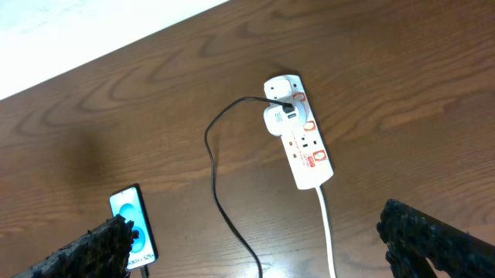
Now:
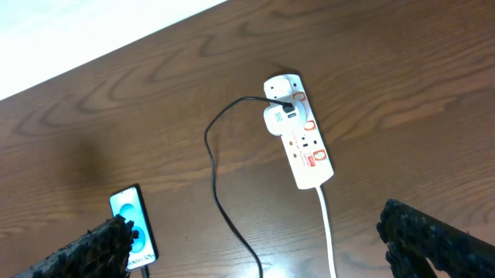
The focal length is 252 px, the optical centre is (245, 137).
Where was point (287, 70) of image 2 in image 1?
[287, 71]
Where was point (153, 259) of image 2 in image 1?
[153, 259]
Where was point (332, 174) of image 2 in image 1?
[331, 174]
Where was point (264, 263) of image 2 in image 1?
[263, 263]
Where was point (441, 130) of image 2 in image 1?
[440, 130]
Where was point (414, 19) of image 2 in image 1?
[414, 20]
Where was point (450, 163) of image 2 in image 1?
[449, 163]
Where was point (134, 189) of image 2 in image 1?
[134, 189]
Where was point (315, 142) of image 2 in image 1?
[314, 142]
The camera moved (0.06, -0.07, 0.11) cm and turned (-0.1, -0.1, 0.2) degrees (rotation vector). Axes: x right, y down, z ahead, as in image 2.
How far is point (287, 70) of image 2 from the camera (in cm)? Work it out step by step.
In image 1: (287, 71)
Lens distortion: small
With the camera's turn undone = (287, 71) rotated by (0.1, 0.1, -0.2) degrees = (287, 70)
Disparity in x = 287 - 287 = 0 px, too small to triangulate
Depth by eye ≈ 48.3 cm
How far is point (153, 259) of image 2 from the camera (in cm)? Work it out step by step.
In image 1: (153, 259)
Lens distortion: small
With the camera's turn undone = (153, 259) rotated by (0.1, 0.1, -0.2) degrees = (154, 259)
Disparity in x = 154 - 153 = 1 px, too small to triangulate
Depth by eye ≈ 49.6 cm
